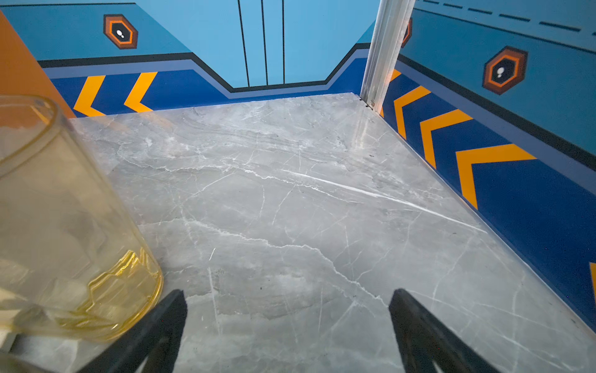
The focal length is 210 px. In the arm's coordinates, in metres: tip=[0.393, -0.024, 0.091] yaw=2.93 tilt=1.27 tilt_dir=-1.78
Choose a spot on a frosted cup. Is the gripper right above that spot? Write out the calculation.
Frosted cup: at (81, 277)
Where the gripper would land: (288, 342)
Error right in the picture: about -0.109 m
Error up in the picture: about 0.013 m
Picture right, in the arm's axes = (cos(yaw), sin(yaw)) = (cos(2.93), sin(2.93)) = (-0.978, 0.210)
Picture up, in the arm's axes = (-sin(yaw), cos(yaw)) = (-0.210, -0.978)
Move = error right * picture right + error up * picture up = -0.109 * (-0.978, 0.210) + 0.013 * (-0.210, -0.978) = (0.104, -0.036) m
Target = tip + move = (0.393, -0.024) + (0.104, -0.036) = (0.497, -0.060) m
Length of the move = sqrt(0.104^2 + (-0.036)^2) = 0.110 m
Lined up (within 0.02 m)? 0.110 >= 0.02, so no
